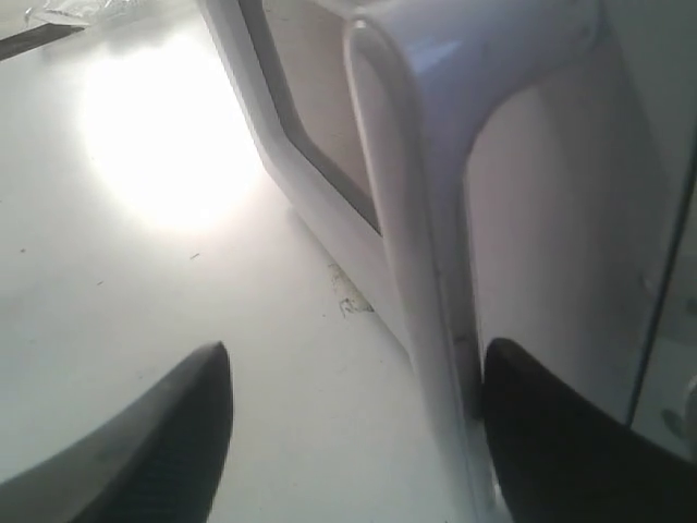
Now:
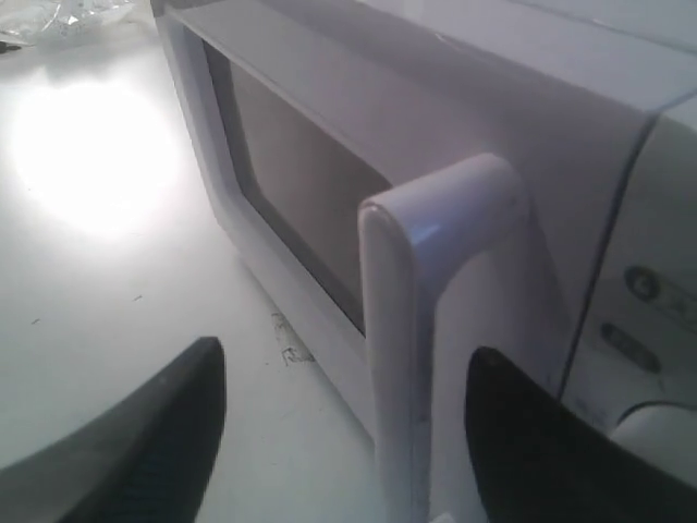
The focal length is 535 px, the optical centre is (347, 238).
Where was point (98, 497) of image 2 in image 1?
on the gripper
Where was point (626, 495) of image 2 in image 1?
on the gripper
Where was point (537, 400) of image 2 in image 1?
on the gripper
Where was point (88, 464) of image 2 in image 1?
on the gripper
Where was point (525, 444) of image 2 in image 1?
on the gripper
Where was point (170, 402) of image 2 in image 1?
on the gripper
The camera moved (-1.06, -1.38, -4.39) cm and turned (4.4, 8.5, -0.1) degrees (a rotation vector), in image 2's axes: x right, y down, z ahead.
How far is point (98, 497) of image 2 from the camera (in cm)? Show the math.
In image 1: it moves with the camera, so can't triangulate
Estimated depth ≈ 6.4 cm
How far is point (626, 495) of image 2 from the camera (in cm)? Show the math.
In image 1: it moves with the camera, so can't triangulate
Estimated depth ≈ 6.3 cm
